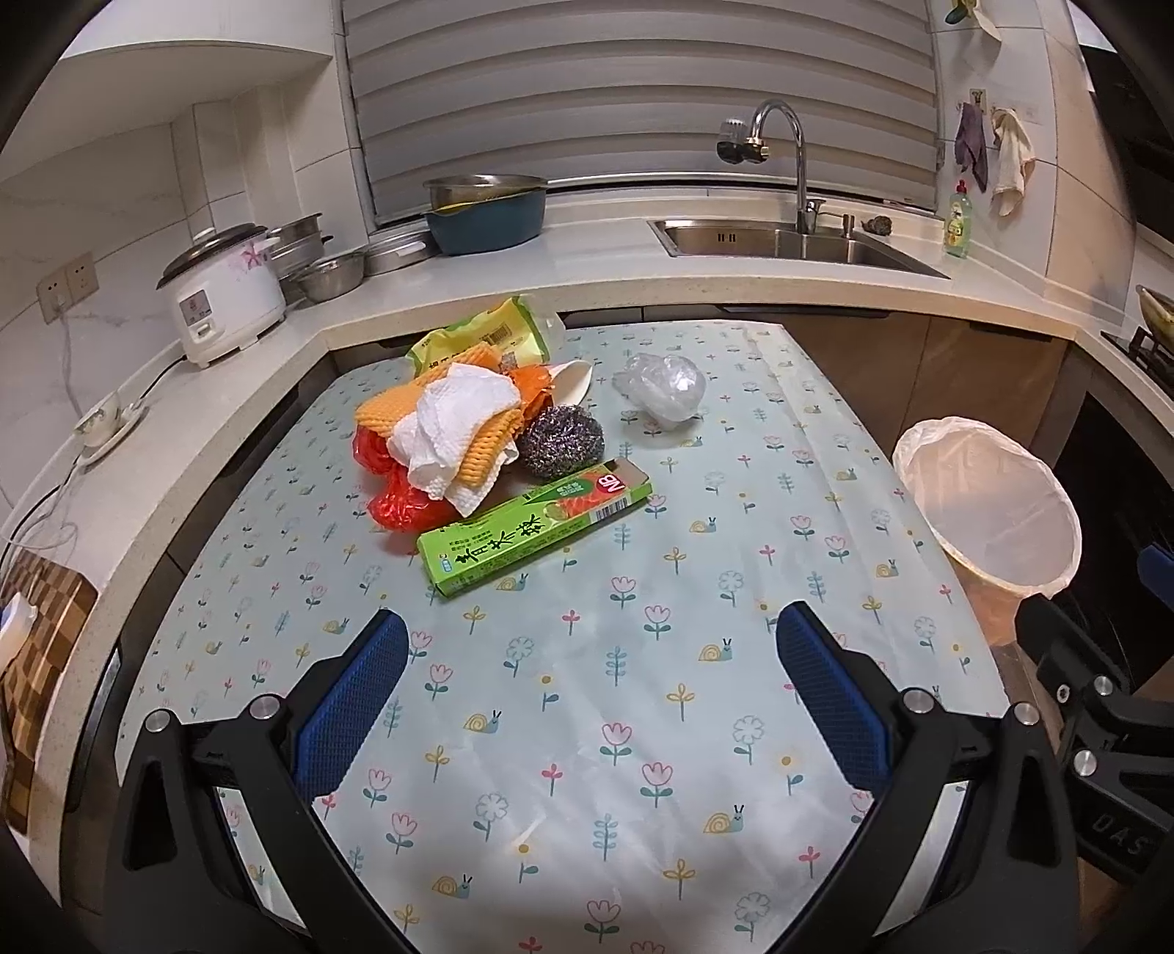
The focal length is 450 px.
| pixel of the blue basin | [487, 213] |
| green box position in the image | [535, 525] |
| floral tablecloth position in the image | [587, 734] |
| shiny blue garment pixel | shiny blue garment not found |
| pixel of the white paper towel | [453, 428] |
